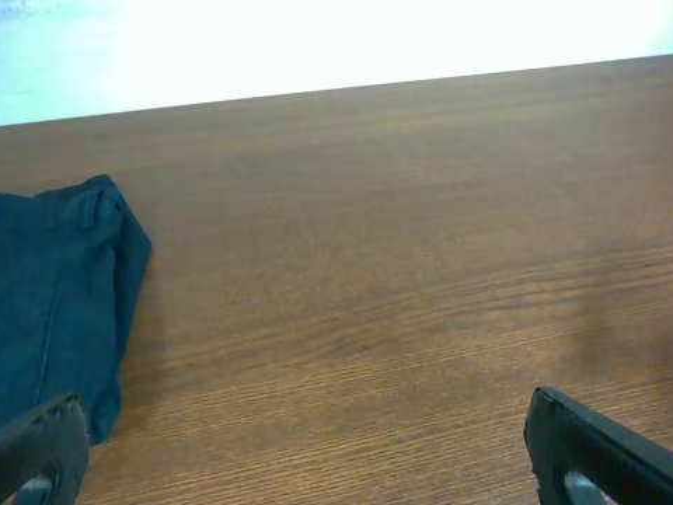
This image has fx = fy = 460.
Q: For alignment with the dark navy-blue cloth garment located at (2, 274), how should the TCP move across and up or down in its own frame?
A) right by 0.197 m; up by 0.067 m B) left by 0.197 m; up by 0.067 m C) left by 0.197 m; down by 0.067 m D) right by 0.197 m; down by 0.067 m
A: C
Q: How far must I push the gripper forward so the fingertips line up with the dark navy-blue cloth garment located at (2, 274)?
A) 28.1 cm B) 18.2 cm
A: B
